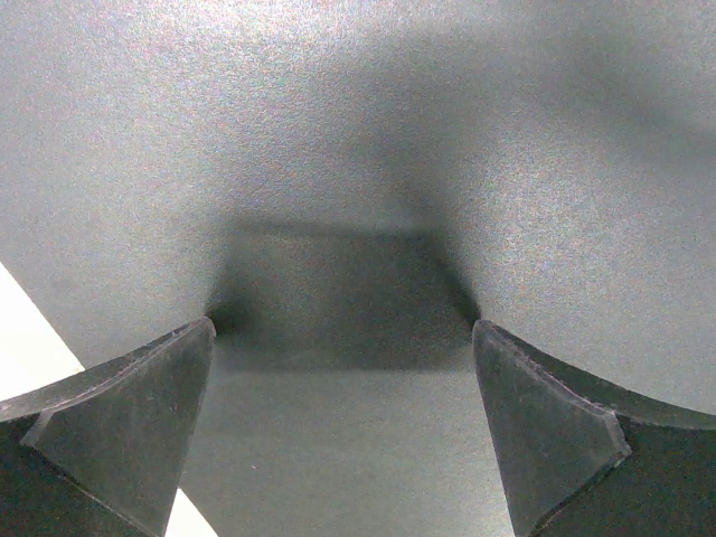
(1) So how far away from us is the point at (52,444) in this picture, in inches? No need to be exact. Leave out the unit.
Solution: 3
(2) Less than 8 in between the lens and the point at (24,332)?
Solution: yes
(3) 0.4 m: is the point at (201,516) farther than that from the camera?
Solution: no
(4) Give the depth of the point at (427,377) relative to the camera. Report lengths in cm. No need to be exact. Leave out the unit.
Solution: 16
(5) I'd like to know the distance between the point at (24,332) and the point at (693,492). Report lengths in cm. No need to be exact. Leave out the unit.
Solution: 19
